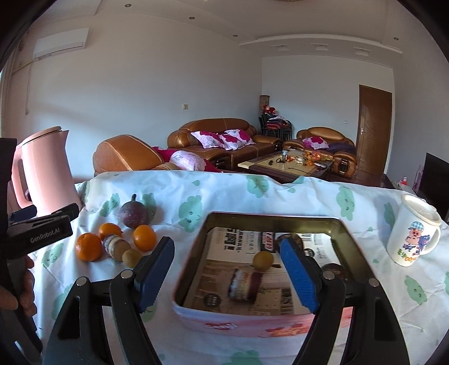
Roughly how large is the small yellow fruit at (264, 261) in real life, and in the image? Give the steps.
Real size ≈ 2.5 cm
Edges: (252, 261), (274, 261)
Apparent size = 274 − 252 = 22 px
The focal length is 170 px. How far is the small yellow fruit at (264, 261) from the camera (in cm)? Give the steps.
Distance = focal length × real size ÷ apparent size = 170 × 2.5 ÷ 22 = 19.3 cm
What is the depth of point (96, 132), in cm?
165.5
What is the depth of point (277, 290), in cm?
16.8
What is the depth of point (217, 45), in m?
2.555
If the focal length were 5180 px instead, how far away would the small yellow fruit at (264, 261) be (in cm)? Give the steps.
Distance = focal length × real size ÷ apparent size = 5180 × 2.5 ÷ 22 = 588.6 cm
